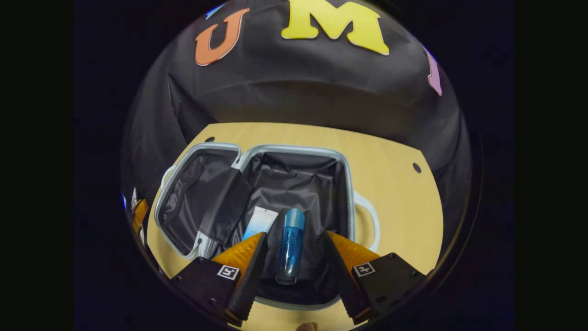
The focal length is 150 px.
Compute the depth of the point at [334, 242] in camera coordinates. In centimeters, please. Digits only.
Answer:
11.8
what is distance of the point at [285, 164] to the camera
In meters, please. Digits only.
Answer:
0.359
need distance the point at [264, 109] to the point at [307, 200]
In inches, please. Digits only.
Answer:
17.7
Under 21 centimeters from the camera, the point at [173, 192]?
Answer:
No.
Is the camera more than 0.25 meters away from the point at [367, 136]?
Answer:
Yes.
